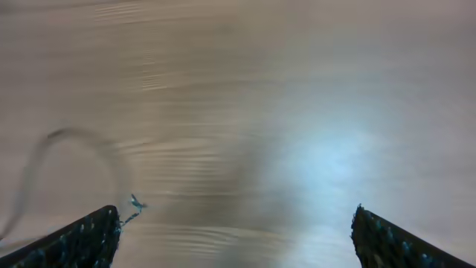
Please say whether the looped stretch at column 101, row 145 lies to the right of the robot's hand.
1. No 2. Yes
1. No
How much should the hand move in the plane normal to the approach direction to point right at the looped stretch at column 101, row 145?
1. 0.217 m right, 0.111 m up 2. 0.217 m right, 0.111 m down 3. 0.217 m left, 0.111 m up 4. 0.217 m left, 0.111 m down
4. 0.217 m left, 0.111 m down
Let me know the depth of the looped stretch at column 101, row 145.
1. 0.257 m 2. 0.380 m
2. 0.380 m
